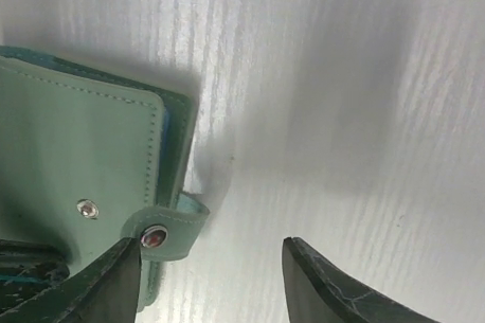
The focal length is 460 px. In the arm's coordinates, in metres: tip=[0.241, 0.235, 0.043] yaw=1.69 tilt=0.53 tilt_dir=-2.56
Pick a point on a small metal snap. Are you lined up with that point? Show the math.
Small metal snap: at (153, 237)
Spot straight below the gripper: (235, 198)
Gap right in the picture ≈ -0.022 m
Gap up in the picture ≈ -0.002 m
Picture right, in the arm's axes = (cos(yaw), sin(yaw)) = (cos(1.69), sin(1.69)) = (-0.119, 0.993)
Picture up, in the arm's axes = (-sin(yaw), cos(yaw)) = (-0.993, -0.119)
Move = gap right × picture right + gap up × picture up = -0.022 × (-0.119, 0.993) + (-0.002) × (-0.993, -0.119) = (0.005, -0.022) m
New position = tip + move = (0.241, 0.235) + (0.005, -0.022) = (0.246, 0.213) m
Distance to move = √(0.005² + (-0.022)²) = 0.023 m
Lined up (within 0.02 m)? 0.023 ≥ 0.02, so no
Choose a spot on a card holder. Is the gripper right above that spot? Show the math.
Card holder: at (90, 129)
Spot straight below the gripper: (235, 198)
Gap right in the picture ≈ -0.048 m
Gap up in the picture ≈ 0.032 m
Picture right, in the arm's axes = (cos(yaw), sin(yaw)) = (cos(1.69), sin(1.69)) = (-0.119, 0.993)
Picture up, in the arm's axes = (-sin(yaw), cos(yaw)) = (-0.993, -0.119)
Move = gap right × picture right + gap up × picture up = -0.048 × (-0.119, 0.993) + 0.032 × (-0.993, -0.119) = (-0.026, -0.051) m
New position = tip + move = (0.241, 0.235) + (-0.026, -0.051) = (0.215, 0.184) m
Distance to move = √((-0.026)² + (-0.051)²) = 0.057 m
Lined up (within 0.02 m)? 0.057 ≥ 0.02, so no
